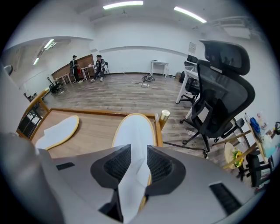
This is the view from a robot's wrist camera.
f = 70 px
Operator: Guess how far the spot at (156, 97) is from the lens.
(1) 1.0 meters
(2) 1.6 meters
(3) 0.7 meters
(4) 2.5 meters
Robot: (2)
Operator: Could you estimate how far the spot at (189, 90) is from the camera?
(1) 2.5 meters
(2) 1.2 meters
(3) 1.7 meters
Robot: (2)
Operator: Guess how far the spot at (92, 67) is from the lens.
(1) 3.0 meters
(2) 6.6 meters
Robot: (1)
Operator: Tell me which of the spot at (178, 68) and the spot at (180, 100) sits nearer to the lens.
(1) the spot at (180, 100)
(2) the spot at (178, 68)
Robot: (1)
